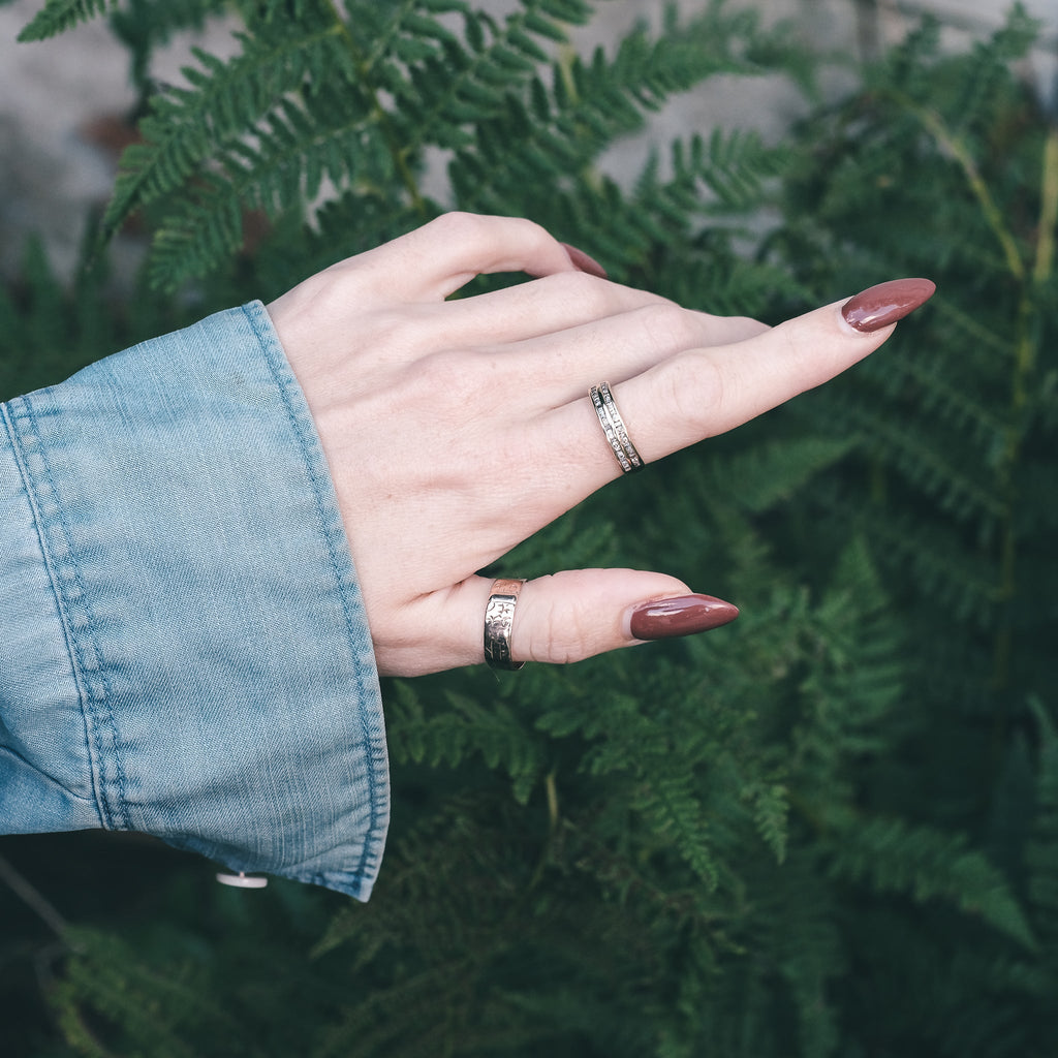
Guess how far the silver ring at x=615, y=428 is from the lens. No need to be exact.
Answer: 28 cm.
